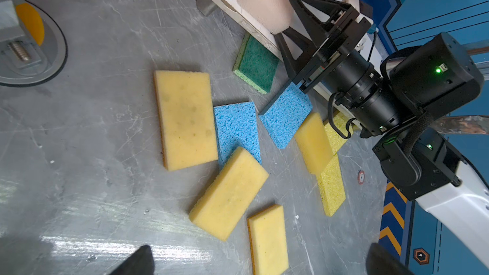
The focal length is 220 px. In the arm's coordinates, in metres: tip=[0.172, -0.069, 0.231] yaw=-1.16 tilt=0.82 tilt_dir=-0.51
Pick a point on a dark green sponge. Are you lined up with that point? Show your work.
Dark green sponge: pixel (256, 63)
Spot straight below the gripper: (135, 176)
Gap right in the image ≈ 0.170 m
Gap up in the image ≈ 0.155 m
Image right, in the arm's axes = (cos(yaw), sin(yaw)) = (cos(-1.16), sin(-1.16)) = (0.399, -0.917)
Image up, in the arm's axes = (-sin(yaw), cos(yaw)) = (0.917, 0.399)
Move = gap right × image right + gap up × image up = 0.170 × (0.399, -0.917) + 0.155 × (0.917, 0.399) = (0.210, -0.094) m
Target = tip + move = (0.172, -0.069) + (0.210, -0.094) = (0.382, -0.163) m
Distance to move = √(0.210² + (-0.094)²) = 0.230 m
Lined up (within 0.02 m)? 0.230 ≥ 0.02, so no
